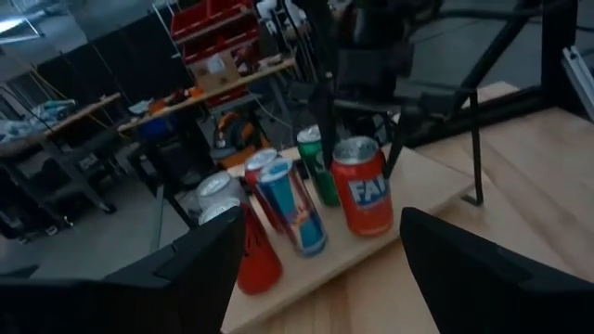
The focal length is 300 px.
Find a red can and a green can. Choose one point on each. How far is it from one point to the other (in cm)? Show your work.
Red can: pixel (264, 156), depth ≈ 44.1 cm
Green can: pixel (308, 135), depth ≈ 44.7 cm
Gap in the image plane ≈ 7.1 cm
Depth gap = 44.7 - 44.1 = 0.6 cm
Straight-line distance = sqrt(gap in the image plane^2 + depth gap^2) = sqrt(7.1^2 + 0.6^2) = 7.1 cm
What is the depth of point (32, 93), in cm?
406.0
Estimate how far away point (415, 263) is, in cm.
9.6
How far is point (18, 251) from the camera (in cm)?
326.2
